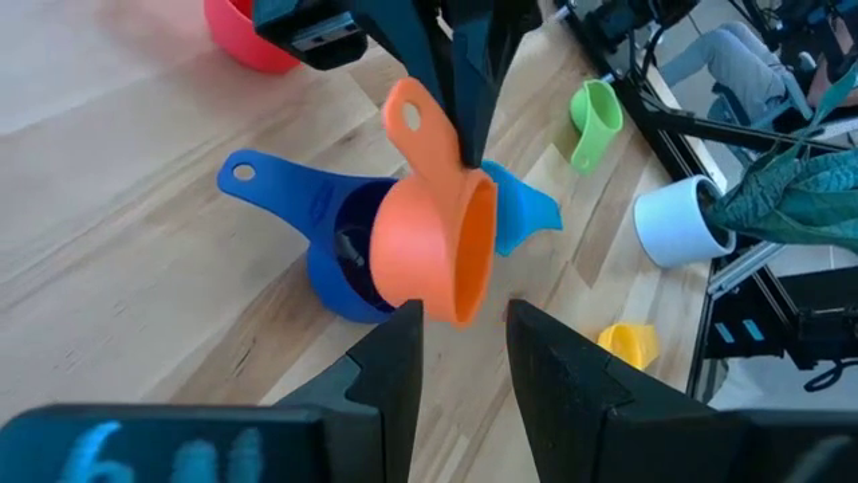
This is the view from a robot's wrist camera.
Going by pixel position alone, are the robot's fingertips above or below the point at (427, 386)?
above
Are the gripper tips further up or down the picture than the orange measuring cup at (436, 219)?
down
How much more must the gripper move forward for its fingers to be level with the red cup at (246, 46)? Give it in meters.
0.195 m
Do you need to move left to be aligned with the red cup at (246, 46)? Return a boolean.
true
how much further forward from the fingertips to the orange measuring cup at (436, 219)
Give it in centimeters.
8.1 cm
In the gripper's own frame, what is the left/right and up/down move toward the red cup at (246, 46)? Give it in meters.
left 0.125 m and up 0.080 m
